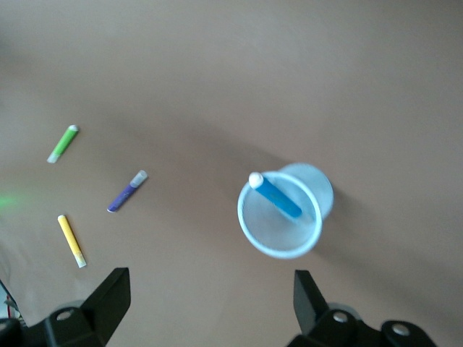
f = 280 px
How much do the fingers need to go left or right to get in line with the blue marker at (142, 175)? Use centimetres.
It comes to 14.8 cm to the left.
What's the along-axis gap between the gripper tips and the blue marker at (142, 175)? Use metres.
0.341 m more.
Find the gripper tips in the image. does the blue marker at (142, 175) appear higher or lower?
In the image, the blue marker at (142, 175) appears higher than the gripper tips.
